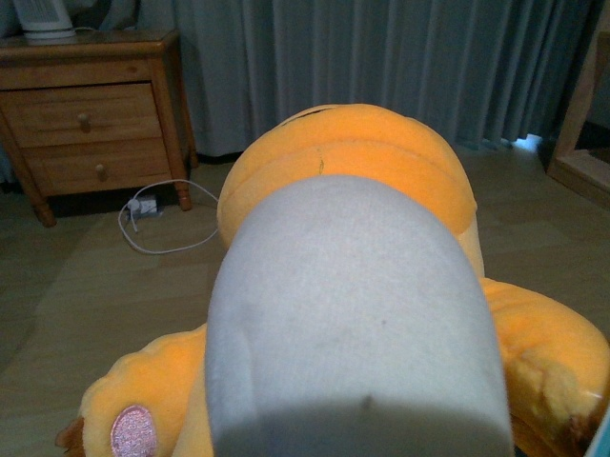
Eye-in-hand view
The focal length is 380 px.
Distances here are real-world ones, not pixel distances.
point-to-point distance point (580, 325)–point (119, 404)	4.7 in
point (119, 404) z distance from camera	4.0 in
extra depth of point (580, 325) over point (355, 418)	1.0 in
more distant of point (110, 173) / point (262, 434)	point (110, 173)
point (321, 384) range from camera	2.6 in
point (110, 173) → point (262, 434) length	47.1 in
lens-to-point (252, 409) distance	2.8 in
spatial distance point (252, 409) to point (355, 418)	0.8 in
